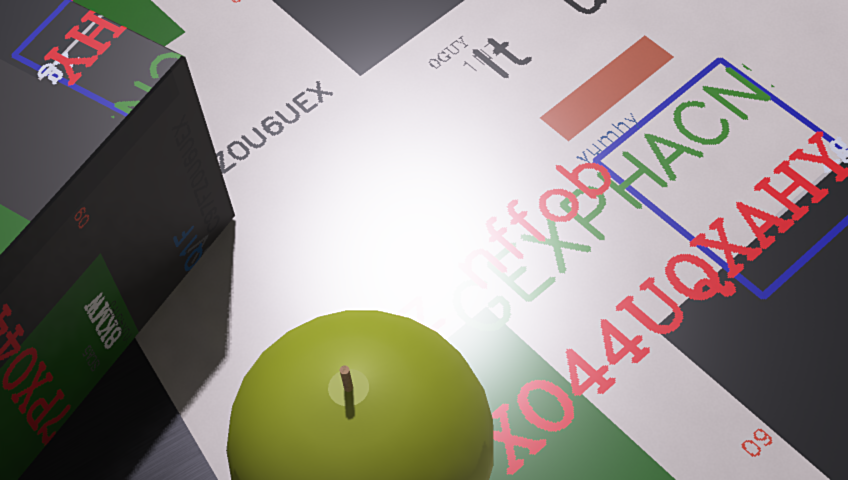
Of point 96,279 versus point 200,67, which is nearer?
point 96,279

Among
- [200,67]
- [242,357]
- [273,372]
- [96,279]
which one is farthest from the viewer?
[200,67]

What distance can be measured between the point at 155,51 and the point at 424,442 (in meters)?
0.140

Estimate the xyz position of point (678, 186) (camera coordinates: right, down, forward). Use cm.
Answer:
(8.7, -1.8, 47.3)

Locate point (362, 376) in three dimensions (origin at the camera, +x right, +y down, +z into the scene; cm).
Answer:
(-1.6, 3.6, 36.4)

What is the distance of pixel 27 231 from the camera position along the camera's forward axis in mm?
375

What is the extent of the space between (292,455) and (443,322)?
10.4 cm

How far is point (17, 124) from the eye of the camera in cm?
39.3

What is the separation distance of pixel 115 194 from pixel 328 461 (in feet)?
0.351

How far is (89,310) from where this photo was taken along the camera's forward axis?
1.379ft

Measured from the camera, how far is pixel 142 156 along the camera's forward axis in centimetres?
40.8

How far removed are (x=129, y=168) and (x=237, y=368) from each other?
0.258ft

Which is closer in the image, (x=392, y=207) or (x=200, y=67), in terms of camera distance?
(x=392, y=207)

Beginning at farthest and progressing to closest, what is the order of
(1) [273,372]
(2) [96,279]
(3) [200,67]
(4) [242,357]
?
1. (3) [200,67]
2. (4) [242,357]
3. (2) [96,279]
4. (1) [273,372]

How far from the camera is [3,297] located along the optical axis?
1.243ft

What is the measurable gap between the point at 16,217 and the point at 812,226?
9.99 inches

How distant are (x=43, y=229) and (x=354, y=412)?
10.1 cm

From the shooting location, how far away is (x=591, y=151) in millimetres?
483

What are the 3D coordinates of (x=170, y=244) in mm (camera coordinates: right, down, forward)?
(-81, 1, 445)

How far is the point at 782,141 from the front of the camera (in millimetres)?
481

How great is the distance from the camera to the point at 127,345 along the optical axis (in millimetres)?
450

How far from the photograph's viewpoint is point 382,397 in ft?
1.187

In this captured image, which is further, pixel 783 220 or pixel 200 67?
pixel 200 67
